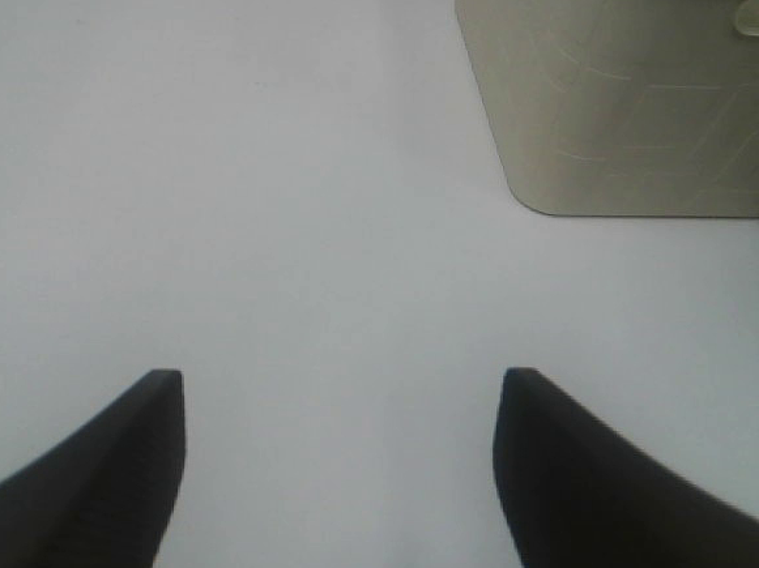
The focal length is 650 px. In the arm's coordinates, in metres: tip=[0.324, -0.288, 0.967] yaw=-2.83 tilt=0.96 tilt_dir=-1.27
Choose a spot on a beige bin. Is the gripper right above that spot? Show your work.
Beige bin: pixel (615, 102)
Going straight down, the gripper lands: below the image
Offset right in the image ≈ 0.166 m
Offset up in the image ≈ 0.242 m
Image right, in the arm's axes = (cos(yaw), sin(yaw)) = (cos(-2.83), sin(-2.83)) = (-0.952, -0.307)
Image up, in the arm's axes = (-sin(yaw), cos(yaw)) = (0.307, -0.952)
Move = offset right × image right + offset up × image up = 0.166 × (-0.952, -0.307) + 0.242 × (0.307, -0.952) = (-0.084, -0.281) m
Goal = tip + move = (0.324, -0.288) + (-0.084, -0.281) = (0.240, -0.569) m
Length of the move = √((-0.084)² + (-0.281)²) = 0.293 m
Lined up (within 0.02 m)? 0.293 ≥ 0.02, so no
